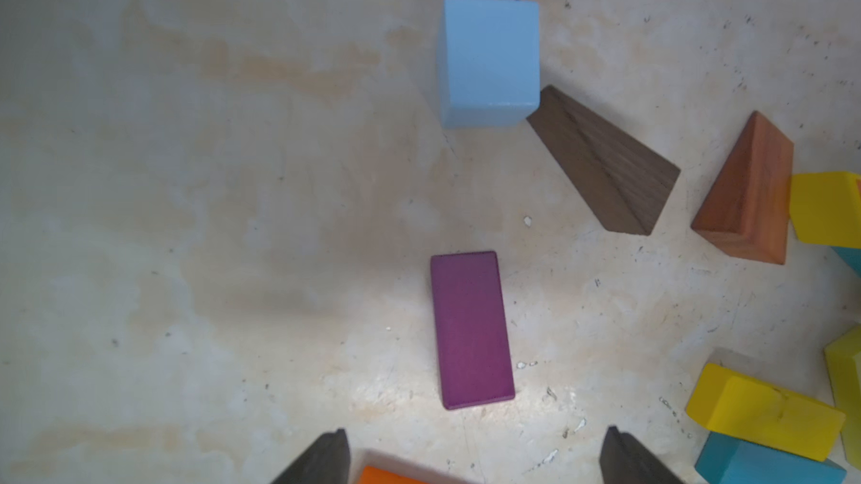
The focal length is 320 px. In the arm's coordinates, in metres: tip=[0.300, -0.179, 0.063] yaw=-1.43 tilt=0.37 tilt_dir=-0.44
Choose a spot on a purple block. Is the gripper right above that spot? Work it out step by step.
Purple block: pixel (471, 329)
Where the gripper would land: (449, 382)
Offset right in the picture ≈ 0.011 m
Offset up in the picture ≈ 0.018 m
Picture right, in the arm's axes = (cos(yaw), sin(yaw)) = (cos(-1.43), sin(-1.43)) = (0.140, -0.990)
Picture up, in the arm's axes = (-sin(yaw), cos(yaw)) = (0.990, 0.140)
Move = offset right × picture right + offset up × picture up = 0.011 × (0.140, -0.990) + 0.018 × (0.990, 0.140) = (0.019, -0.008) m
New position = tip + move = (0.300, -0.179) + (0.019, -0.008) = (0.319, -0.187) m
Distance to move = √(0.019² + (-0.008)²) = 0.021 m
Lined up (within 0.02 m)? 0.021 ≥ 0.02, so no
